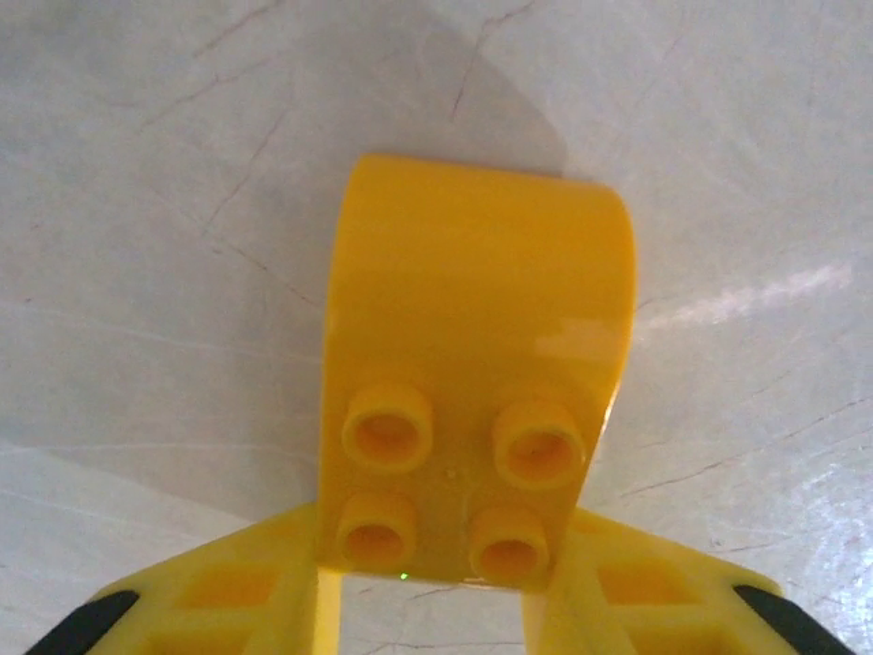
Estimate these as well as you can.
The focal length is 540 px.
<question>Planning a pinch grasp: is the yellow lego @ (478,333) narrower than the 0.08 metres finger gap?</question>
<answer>yes</answer>
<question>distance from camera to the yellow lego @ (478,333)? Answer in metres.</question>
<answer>Close to 0.055 metres.</answer>
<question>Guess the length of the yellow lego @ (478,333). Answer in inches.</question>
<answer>About 2.1 inches.</answer>
